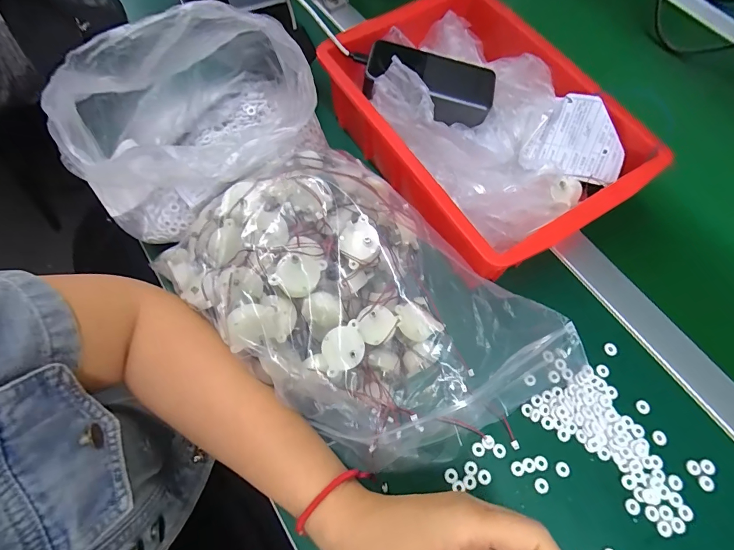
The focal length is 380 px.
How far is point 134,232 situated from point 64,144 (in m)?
0.087

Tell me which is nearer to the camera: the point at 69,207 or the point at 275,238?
the point at 275,238

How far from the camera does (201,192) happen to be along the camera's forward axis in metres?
0.340

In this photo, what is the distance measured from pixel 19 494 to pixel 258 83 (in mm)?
379

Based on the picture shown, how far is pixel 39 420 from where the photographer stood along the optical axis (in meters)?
0.215

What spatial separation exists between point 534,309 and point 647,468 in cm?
16.3

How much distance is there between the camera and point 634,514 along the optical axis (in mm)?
299

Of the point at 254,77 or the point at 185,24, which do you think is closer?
the point at 185,24

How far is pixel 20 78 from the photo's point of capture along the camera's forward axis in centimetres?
76.6

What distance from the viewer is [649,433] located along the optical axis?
32.2 centimetres

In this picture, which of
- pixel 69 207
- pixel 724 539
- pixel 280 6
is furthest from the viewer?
pixel 69 207

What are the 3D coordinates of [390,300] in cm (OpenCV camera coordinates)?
(2.0, 2.2, 32.0)

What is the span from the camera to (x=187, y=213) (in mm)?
354

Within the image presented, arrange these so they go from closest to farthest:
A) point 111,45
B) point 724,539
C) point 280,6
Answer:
point 111,45 → point 724,539 → point 280,6

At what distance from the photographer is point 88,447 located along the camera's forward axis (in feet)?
0.778

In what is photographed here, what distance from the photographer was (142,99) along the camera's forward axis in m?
0.358

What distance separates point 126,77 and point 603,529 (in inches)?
19.03

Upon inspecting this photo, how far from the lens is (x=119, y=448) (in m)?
0.253

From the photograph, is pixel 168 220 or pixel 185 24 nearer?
pixel 185 24

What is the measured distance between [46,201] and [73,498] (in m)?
1.266

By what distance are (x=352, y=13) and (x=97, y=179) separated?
418 mm

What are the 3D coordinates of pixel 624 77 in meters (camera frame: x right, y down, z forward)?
(0.510, -0.391, 0.747)

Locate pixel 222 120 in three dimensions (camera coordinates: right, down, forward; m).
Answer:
(-0.152, -0.162, 0.397)
